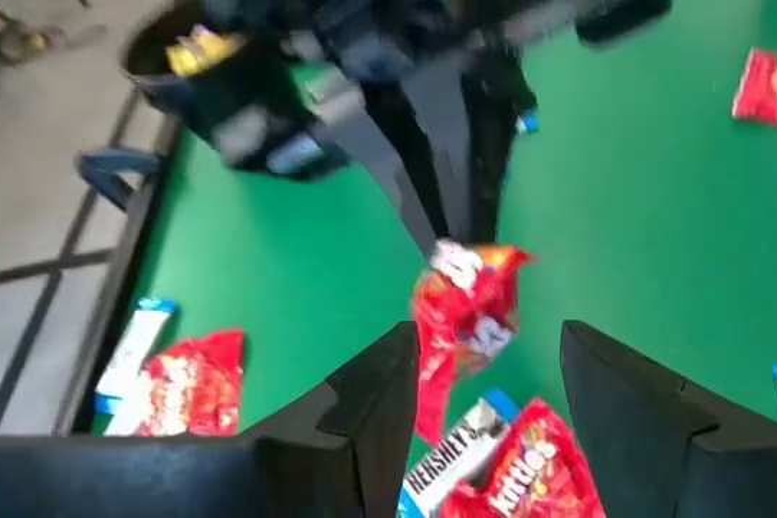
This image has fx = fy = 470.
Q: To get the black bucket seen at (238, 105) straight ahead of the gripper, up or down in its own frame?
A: Shift up.
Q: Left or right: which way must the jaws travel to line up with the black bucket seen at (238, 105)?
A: My answer: left.
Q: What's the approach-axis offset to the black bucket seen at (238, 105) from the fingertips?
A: About 0.355 metres.
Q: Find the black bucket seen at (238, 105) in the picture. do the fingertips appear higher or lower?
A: The fingertips are lower in the picture.
